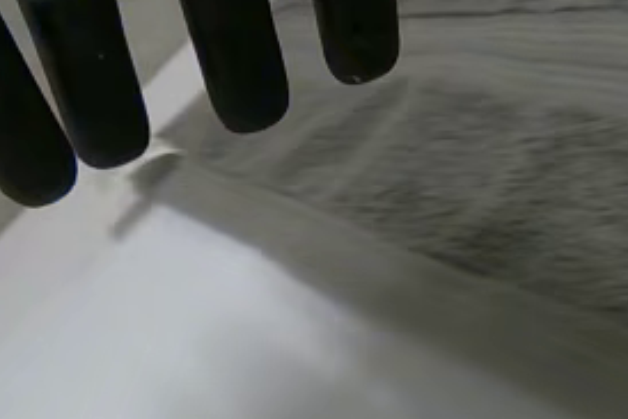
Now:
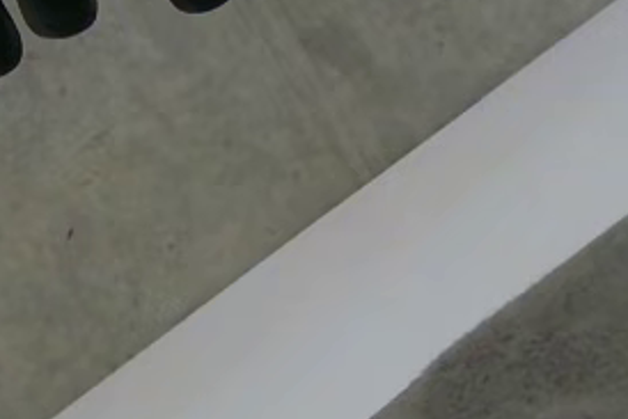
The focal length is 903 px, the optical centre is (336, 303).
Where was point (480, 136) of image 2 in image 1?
out of view
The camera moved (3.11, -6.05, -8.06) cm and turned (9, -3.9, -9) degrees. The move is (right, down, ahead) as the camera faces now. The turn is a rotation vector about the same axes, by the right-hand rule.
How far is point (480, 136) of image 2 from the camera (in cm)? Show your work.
In image 1: out of view, so can't triangulate
Estimated depth ≈ 64.3 cm
